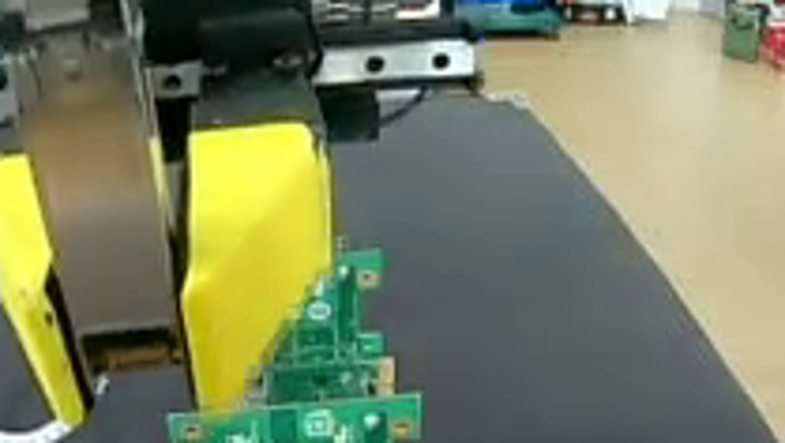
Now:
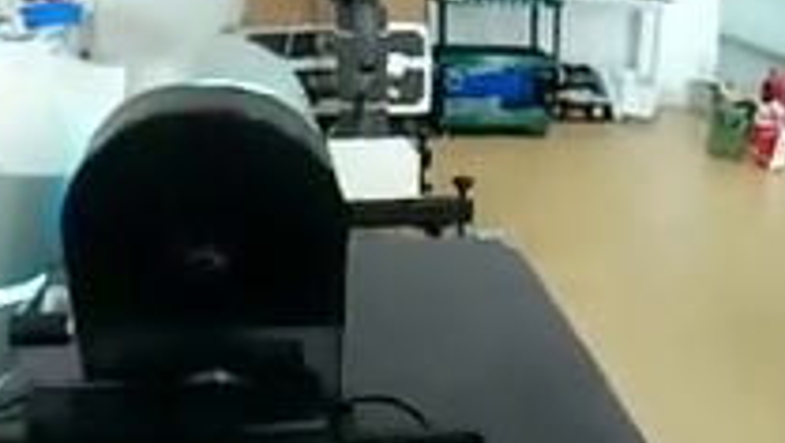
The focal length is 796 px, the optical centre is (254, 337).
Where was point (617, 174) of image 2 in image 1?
[631, 76]
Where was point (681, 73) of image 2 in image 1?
out of view
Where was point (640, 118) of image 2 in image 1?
[653, 20]
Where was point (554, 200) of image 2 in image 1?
[568, 101]
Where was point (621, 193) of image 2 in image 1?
[636, 94]
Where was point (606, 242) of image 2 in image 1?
[621, 139]
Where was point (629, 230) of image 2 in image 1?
[644, 128]
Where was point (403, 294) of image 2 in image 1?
[412, 150]
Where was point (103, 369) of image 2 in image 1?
moved
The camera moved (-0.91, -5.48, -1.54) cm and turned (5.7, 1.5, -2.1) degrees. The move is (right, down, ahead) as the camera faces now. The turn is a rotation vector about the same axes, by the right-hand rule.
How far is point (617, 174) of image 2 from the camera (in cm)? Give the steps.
Same point in image 1: (631, 76)
Lens distortion: too large to triangulate
Estimated depth ≈ 322.8 cm
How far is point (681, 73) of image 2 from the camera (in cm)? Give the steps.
Same point in image 1: out of view, so can't triangulate
Estimated depth ≈ 419.6 cm
